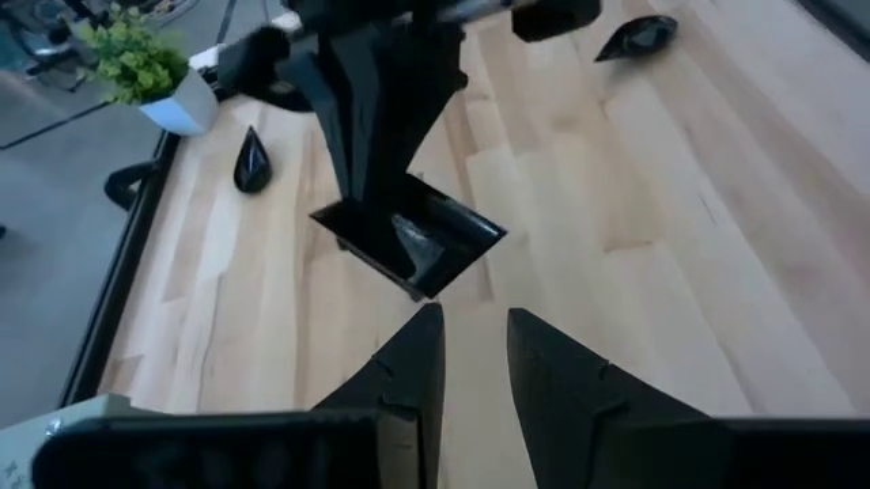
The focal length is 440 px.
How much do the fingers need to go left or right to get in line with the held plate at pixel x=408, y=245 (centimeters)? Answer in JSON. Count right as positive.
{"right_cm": -2.4}

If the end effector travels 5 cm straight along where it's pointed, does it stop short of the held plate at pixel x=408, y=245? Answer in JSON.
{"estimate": true}

